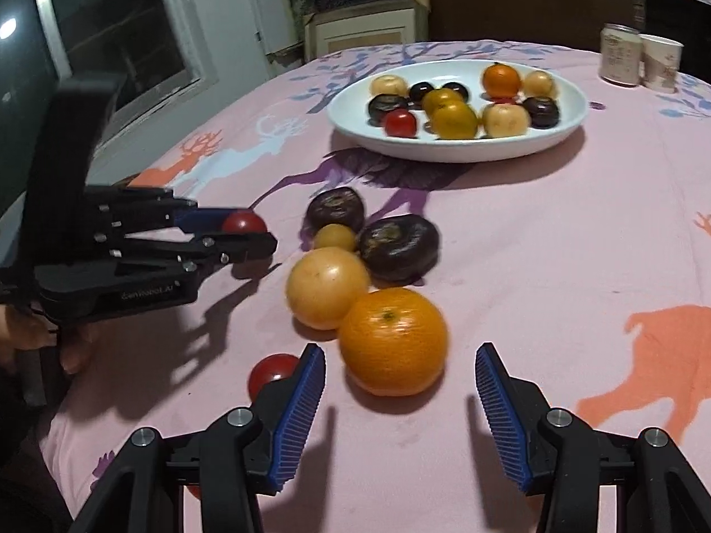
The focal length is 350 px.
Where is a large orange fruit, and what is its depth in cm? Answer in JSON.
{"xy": [394, 338], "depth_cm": 12.6}
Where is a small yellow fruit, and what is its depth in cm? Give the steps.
Location: (335, 234)
Edges: (315, 235), (355, 238)
Apparent size = sqrt((355 - 315)^2 + (238 - 235)^2) = 40 px
Physical size: about 2.4 cm
Depth = focal length * physical size / apparent size = 350 * 2.4 / 40 = 21.0 cm
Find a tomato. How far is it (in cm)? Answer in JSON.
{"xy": [279, 366], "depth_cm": 13.9}
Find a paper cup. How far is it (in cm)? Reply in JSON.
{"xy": [660, 51], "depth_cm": 32.3}
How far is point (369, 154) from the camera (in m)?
0.30
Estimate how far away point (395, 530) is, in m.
0.10
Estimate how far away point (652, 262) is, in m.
0.17
